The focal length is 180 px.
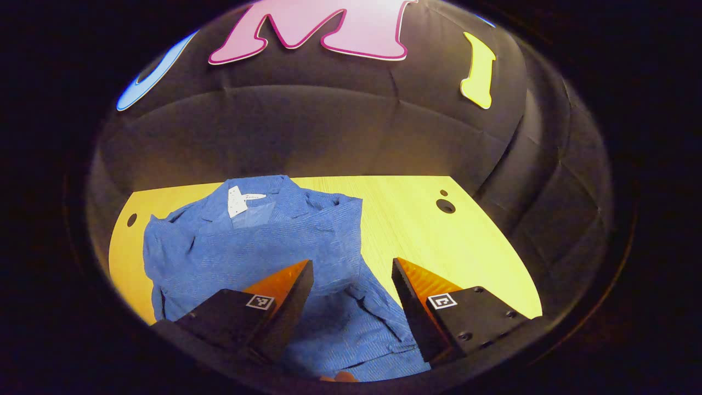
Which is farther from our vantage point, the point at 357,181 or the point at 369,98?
the point at 357,181

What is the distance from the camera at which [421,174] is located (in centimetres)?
47.6

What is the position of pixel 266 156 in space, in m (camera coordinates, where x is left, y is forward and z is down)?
(0.169, 0.317, -0.106)

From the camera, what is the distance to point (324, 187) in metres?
0.385

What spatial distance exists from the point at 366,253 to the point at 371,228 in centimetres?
5.9

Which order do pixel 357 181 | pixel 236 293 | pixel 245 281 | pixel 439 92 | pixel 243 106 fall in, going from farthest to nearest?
pixel 357 181, pixel 439 92, pixel 243 106, pixel 245 281, pixel 236 293

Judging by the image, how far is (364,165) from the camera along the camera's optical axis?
1.328 ft

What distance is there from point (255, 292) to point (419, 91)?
406 mm

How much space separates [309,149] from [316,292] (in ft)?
0.961

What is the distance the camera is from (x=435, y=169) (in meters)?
0.473

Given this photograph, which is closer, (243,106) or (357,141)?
(243,106)

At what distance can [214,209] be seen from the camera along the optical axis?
0.273m

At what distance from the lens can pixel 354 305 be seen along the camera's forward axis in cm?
19.1

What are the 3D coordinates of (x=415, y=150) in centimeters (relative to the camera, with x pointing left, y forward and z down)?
(-16.3, 39.6, -14.4)

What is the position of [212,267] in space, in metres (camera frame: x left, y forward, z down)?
(0.194, 0.174, 0.105)

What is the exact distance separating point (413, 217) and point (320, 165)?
0.775 ft

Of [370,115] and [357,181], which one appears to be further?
[357,181]

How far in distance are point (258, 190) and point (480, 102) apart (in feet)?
1.974

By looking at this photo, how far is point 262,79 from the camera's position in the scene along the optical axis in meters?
0.190

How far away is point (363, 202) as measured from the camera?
1.200 feet

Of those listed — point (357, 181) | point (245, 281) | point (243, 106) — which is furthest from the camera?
point (357, 181)

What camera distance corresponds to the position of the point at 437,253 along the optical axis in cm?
27.6

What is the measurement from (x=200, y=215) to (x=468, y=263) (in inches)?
20.96
